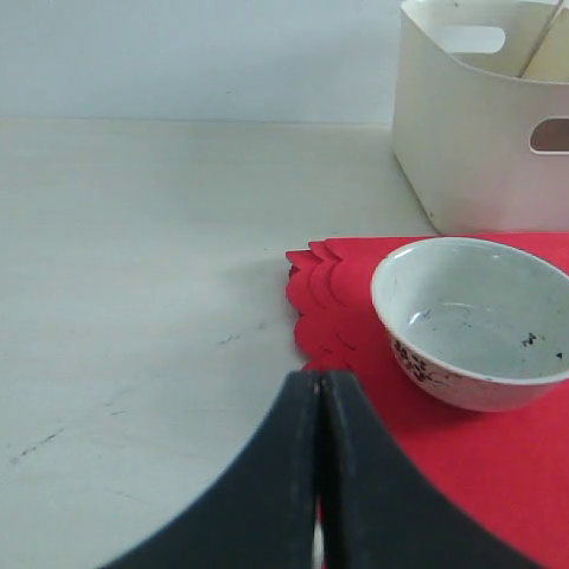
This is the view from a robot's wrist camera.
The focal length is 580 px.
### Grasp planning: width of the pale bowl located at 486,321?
110 mm.

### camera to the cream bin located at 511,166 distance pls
417 mm.

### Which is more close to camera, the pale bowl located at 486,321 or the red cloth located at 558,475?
The red cloth.

